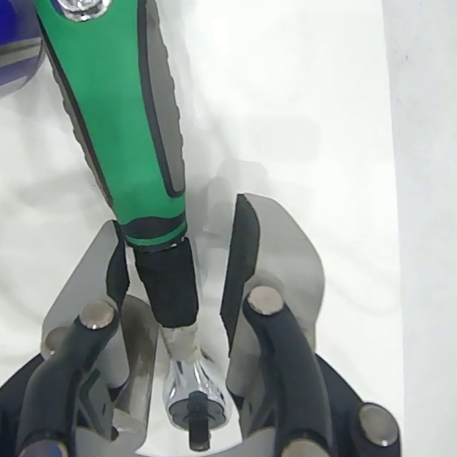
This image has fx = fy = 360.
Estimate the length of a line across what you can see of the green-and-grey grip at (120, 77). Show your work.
Actual span ~ 2.7 cm
Endpoints: (63, 93), (168, 64)
Apparent span = sqrt((168 - 63)**2 + (93 - 64)**2) = 109 px
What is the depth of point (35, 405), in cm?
6.7
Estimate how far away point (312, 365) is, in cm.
7.3
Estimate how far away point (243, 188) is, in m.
0.13
